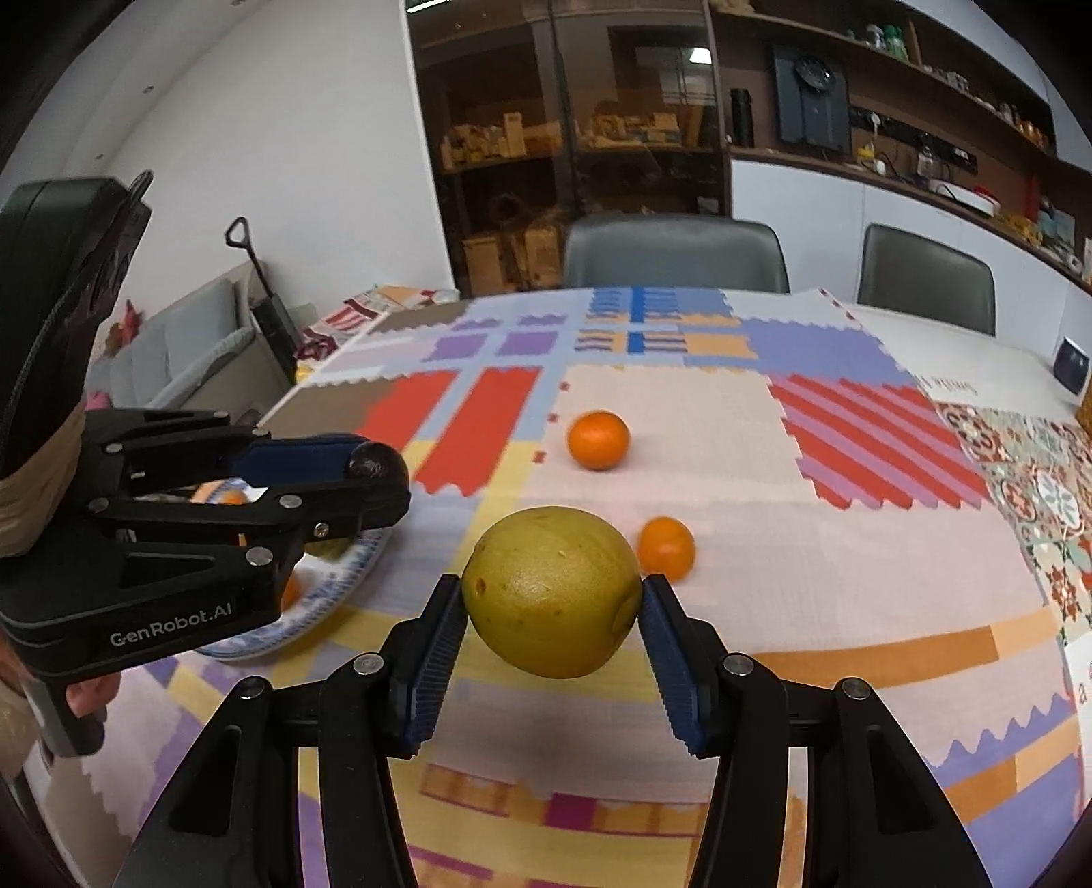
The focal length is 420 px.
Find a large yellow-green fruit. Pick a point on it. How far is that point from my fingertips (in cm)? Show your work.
Where the fingertips would meet: pixel (556, 587), depth: about 12.9 cm
Large yellow-green fruit: pixel (552, 600), depth: about 9.1 cm
Forward = object depth - fingertip depth = 9.1 - 12.9 = -3.8 cm
Right of the fingertips: about -0.1 cm
Down from the fingertips: about -0.8 cm
Total distance = sqrt(forward^2 + right^2 + down^2) = sqrt((-3.8)^2 + (-0.1)^2 + (-0.8)^2) = 3.9 cm
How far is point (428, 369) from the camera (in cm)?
43.6
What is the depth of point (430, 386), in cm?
40.1
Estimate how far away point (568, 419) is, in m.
0.327
